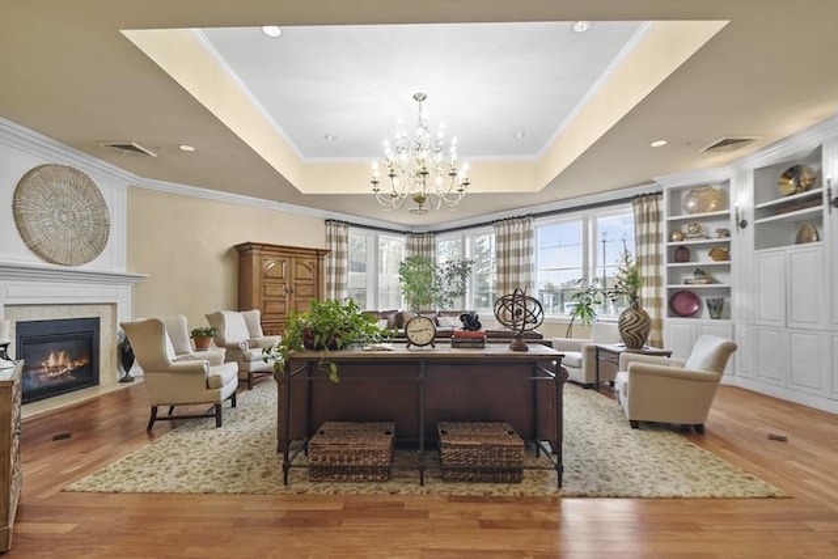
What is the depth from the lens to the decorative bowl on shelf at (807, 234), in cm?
442.2
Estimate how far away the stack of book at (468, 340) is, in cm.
280.9
